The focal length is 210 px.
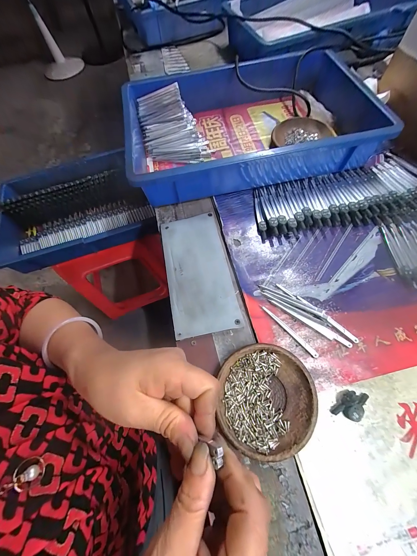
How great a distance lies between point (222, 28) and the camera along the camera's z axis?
0.62 meters

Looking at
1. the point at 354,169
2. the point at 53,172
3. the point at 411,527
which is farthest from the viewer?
the point at 53,172

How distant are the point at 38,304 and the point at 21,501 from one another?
0.650ft

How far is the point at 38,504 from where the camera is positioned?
16.6cm

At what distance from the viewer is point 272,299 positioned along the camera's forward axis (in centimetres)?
30.6

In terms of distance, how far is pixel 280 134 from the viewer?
1.407 feet

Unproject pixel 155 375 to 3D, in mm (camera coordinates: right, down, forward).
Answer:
(-39, 73, 161)

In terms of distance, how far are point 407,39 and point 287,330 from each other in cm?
52.6

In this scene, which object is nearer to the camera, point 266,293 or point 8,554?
point 8,554

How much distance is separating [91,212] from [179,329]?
1.536 feet

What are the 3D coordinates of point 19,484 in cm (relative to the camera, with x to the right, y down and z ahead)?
(-14.7, 16.1, 16.7)

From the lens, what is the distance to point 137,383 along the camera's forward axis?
16.2 cm

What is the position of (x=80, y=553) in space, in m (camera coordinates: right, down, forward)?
(-0.101, 0.218, 0.169)

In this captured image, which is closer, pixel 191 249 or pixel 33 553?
pixel 33 553

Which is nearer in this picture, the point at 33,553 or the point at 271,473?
the point at 33,553

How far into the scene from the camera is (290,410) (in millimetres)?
246

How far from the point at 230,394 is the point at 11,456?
0.20 m

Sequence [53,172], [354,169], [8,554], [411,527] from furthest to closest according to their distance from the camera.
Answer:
[53,172] > [354,169] > [411,527] > [8,554]

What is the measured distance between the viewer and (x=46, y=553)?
0.499ft

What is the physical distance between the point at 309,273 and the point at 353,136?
215 millimetres

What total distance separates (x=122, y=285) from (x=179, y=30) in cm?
92.6

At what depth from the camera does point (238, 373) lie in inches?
10.32

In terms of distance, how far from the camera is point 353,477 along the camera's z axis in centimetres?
22.4
